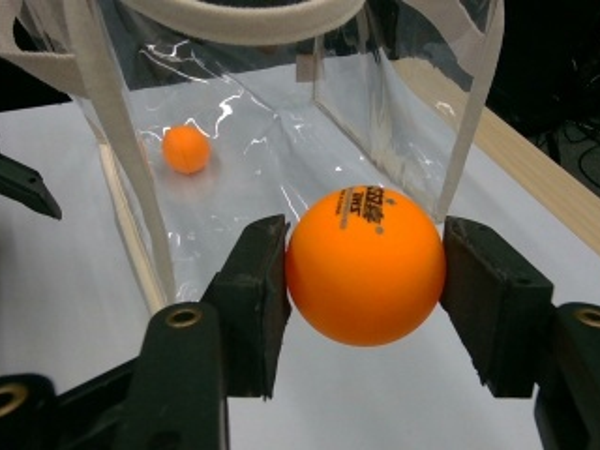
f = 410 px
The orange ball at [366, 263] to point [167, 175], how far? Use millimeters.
They're about 318 millimetres apart.
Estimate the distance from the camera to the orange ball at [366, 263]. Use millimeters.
Maybe 74 millimetres.
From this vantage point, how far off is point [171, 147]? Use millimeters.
Roughly 347 millimetres from the viewpoint.
